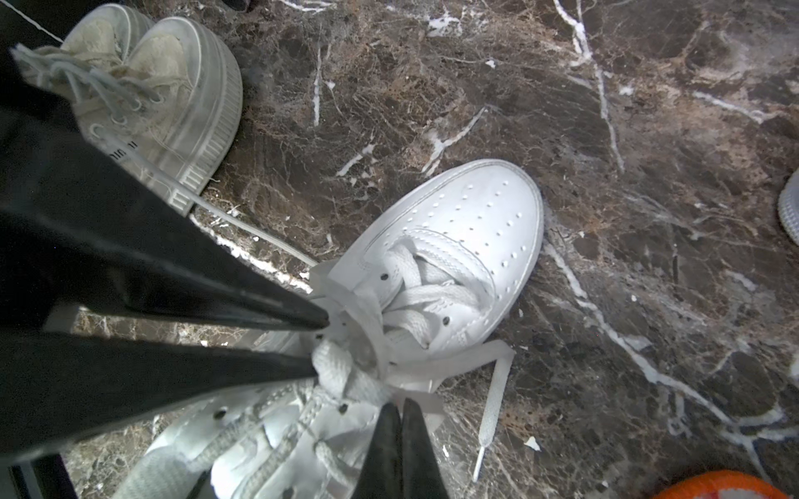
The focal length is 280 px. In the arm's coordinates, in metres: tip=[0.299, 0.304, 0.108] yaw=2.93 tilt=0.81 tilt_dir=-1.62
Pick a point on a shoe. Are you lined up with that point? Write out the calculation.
Shoe: pixel (165, 101)
Going straight down, the gripper lands at: (421, 389)
Gap right in the image ≈ -0.191 m
Gap up in the image ≈ 0.196 m
Image right, in the arm's axes = (cos(yaw), sin(yaw)) = (cos(2.93), sin(2.93)) = (-0.978, 0.210)
Image up, in the arm's axes = (-sin(yaw), cos(yaw)) = (-0.210, -0.978)
Move = gap right * image right + gap up * image up = -0.191 * (-0.978, 0.210) + 0.196 * (-0.210, -0.978) = (0.146, -0.232) m
Goal = tip + move = (0.299, 0.304) + (0.146, -0.232) = (0.445, 0.072) m
Distance to move = sqrt(0.146^2 + (-0.232)^2) = 0.274 m
Lined up (within 0.02 m)? 0.274 >= 0.02, so no
